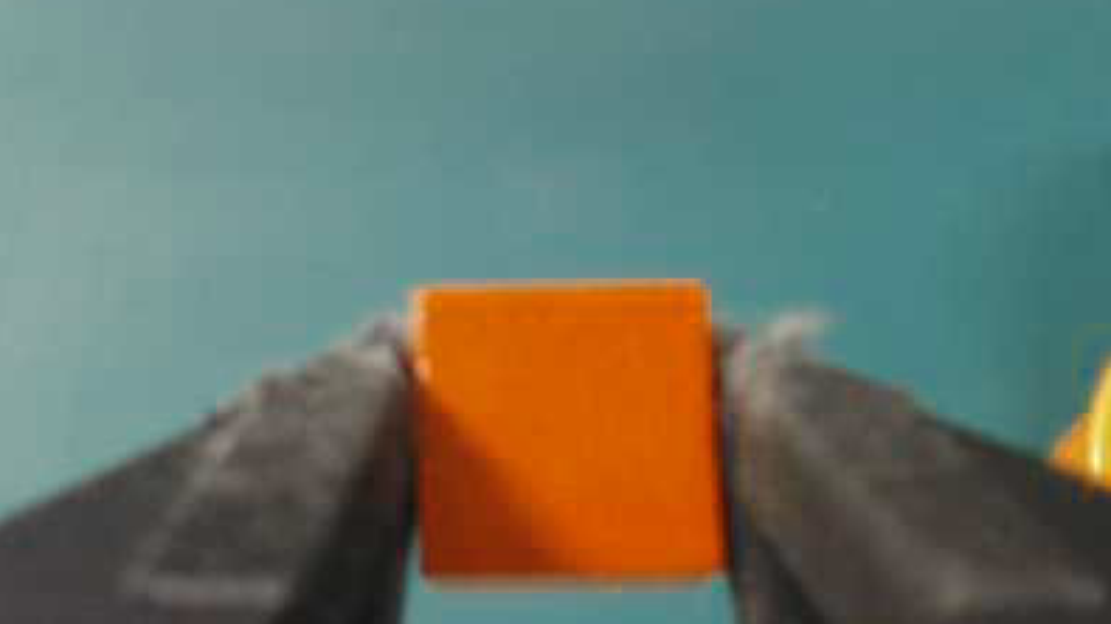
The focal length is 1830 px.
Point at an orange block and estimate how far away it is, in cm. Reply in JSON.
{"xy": [563, 394], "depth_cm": 13.6}
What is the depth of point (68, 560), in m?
0.089
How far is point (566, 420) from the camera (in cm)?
13.5
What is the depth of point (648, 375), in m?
0.135
